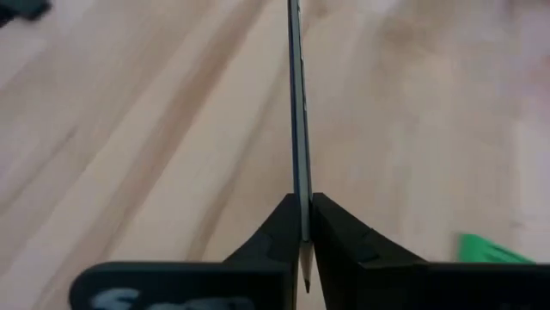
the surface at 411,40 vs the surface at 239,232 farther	The surface at 411,40.
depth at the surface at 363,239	0.068 m.
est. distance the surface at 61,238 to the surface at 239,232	0.101 m.
